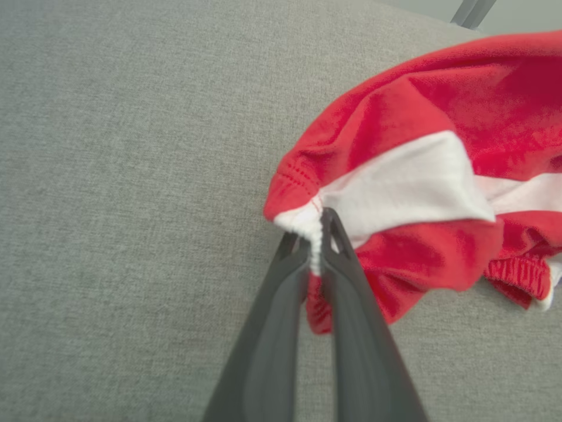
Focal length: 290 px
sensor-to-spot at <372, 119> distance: 100 mm.
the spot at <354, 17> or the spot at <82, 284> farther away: The spot at <354, 17>.
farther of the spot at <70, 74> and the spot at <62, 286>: The spot at <70, 74>.
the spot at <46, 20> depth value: 212 mm.
